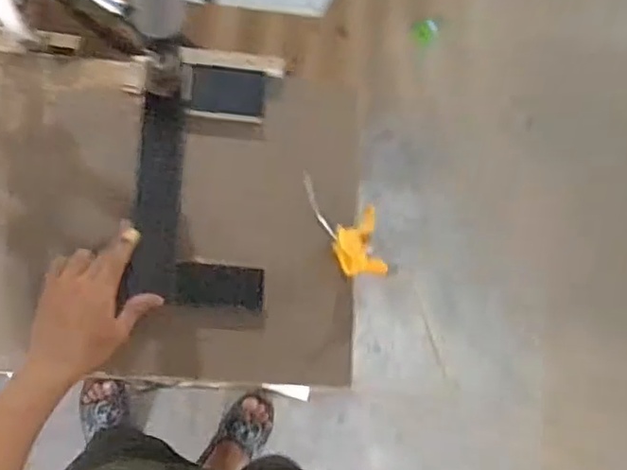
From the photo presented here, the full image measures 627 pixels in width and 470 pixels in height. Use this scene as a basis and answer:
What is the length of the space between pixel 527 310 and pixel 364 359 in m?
0.624

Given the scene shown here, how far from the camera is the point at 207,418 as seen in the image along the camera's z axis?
150.8 centimetres

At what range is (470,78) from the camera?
1849 mm

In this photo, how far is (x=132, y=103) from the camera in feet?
2.374

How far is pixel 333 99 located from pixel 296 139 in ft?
0.216

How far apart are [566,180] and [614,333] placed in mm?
498

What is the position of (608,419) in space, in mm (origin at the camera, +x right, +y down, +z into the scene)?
(851, 549, 1916)

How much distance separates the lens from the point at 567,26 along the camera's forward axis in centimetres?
213.4

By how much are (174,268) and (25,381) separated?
0.220 metres

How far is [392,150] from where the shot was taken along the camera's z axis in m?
1.859

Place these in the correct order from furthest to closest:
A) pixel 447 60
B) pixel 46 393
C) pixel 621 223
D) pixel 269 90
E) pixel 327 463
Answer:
pixel 621 223 → pixel 447 60 → pixel 327 463 → pixel 269 90 → pixel 46 393

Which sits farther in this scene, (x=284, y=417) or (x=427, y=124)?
(x=427, y=124)

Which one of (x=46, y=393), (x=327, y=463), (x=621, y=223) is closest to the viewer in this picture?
(x=46, y=393)

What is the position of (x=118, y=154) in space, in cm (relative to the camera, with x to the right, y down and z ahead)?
(-23.6, -9.6, 71.9)

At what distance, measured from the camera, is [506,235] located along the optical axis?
1970 millimetres

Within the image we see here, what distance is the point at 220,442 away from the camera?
4.919ft

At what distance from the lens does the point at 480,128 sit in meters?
1.885

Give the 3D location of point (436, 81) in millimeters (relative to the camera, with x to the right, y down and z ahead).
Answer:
(326, -419, 1816)

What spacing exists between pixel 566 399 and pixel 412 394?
1.495 ft

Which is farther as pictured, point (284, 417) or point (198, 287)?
point (284, 417)

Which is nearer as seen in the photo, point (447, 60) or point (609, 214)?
point (447, 60)

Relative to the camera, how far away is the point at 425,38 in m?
1.813

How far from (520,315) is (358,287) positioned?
62.4cm
